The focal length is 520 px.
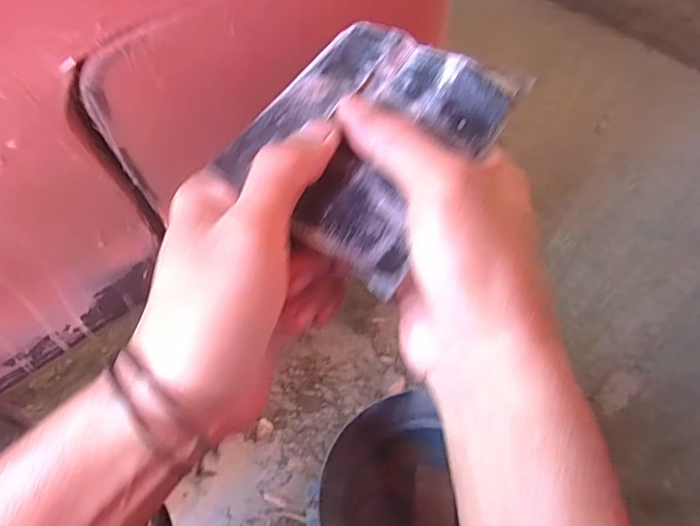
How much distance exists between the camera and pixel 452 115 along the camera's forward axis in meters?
0.252

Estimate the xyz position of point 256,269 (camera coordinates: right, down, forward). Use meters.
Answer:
(-0.035, 0.003, 0.194)

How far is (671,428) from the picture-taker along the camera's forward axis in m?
0.796

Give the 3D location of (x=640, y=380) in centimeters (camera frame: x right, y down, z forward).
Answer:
(48.0, 19.4, 85.8)

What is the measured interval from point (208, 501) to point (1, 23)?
2.360 feet

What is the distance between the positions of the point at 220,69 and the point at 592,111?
1192 millimetres

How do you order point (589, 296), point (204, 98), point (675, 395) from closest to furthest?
point (204, 98) → point (675, 395) → point (589, 296)

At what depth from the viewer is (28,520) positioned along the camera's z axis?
0.187 m

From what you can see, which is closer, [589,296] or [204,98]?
[204,98]

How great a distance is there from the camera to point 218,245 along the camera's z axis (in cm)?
19.5

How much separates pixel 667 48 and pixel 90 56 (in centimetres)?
151.7

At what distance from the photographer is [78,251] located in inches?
12.60

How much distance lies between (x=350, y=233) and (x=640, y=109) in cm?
127.6

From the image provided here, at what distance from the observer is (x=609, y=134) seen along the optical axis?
1194 millimetres

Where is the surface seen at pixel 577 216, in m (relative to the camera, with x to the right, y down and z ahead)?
(0.465, -0.095, 1.062)

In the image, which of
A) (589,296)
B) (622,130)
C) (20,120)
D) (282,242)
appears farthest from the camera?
(622,130)

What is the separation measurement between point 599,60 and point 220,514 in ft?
4.401

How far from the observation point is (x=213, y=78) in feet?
0.904

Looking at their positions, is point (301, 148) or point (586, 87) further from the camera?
point (586, 87)

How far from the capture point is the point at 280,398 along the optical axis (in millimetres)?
856

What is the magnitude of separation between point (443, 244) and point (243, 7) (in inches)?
6.23

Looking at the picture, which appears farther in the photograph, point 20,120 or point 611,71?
point 611,71

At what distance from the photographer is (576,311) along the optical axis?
941mm
